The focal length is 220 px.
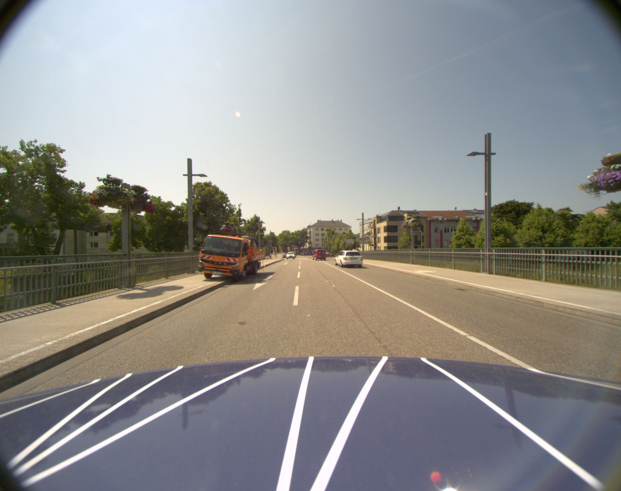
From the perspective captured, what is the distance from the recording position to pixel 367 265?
20.3 metres

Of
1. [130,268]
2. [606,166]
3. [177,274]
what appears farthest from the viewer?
[177,274]

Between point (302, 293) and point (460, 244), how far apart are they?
43013 mm

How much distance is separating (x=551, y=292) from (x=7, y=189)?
53955mm

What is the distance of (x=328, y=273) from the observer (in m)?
14.9

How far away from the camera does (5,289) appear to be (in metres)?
5.05

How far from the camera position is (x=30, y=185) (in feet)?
108

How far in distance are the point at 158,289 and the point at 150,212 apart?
318 centimetres

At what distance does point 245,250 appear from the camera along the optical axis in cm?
1101

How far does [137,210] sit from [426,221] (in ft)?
198

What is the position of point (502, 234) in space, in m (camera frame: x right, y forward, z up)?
(29.40, 33.70, 2.06)

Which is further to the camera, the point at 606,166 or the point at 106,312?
the point at 606,166

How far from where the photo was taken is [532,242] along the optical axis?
33.7 metres

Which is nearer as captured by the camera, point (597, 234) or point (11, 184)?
point (11, 184)

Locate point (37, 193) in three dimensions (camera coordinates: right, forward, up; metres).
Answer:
(-42.34, 33.72, 8.36)

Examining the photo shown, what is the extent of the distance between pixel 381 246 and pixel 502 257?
5122 cm

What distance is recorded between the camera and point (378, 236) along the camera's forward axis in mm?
62403

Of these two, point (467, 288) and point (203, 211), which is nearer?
point (467, 288)

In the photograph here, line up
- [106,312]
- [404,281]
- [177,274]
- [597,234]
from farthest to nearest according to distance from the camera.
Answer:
1. [597,234]
2. [177,274]
3. [404,281]
4. [106,312]

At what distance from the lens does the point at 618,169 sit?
250 inches

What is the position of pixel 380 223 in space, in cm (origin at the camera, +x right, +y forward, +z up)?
(1908, 6026, 670)

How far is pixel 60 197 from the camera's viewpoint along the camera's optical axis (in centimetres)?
3417

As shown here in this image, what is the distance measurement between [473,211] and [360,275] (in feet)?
210
